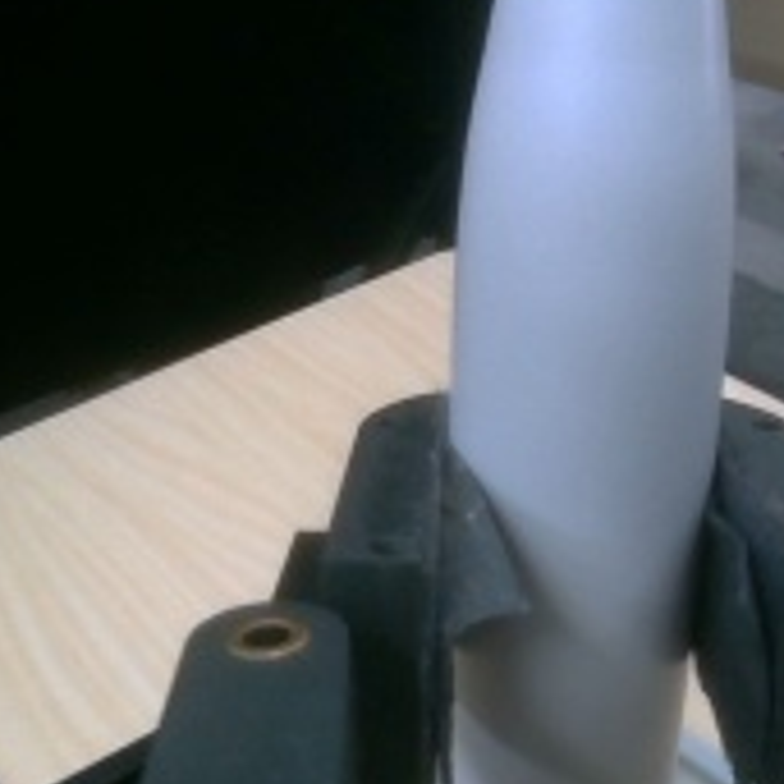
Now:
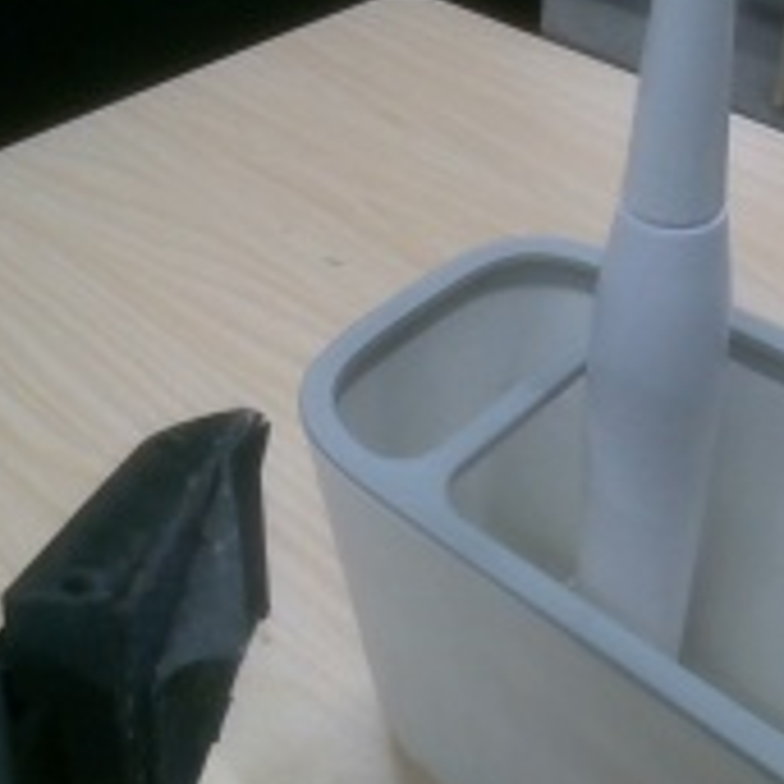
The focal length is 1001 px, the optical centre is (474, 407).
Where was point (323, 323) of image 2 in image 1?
hidden
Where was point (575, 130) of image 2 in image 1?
hidden
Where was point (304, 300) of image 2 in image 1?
hidden
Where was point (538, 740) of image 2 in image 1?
out of view
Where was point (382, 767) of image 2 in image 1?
out of view
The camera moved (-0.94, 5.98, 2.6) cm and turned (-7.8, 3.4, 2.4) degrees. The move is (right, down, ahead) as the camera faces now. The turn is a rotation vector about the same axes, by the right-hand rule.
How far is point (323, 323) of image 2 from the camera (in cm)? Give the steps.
Same point in image 1: hidden, so can't triangulate
Depth ≈ 37.2 cm
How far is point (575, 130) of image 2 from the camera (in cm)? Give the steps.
Same point in image 1: hidden, so can't triangulate
Depth ≈ 46.8 cm
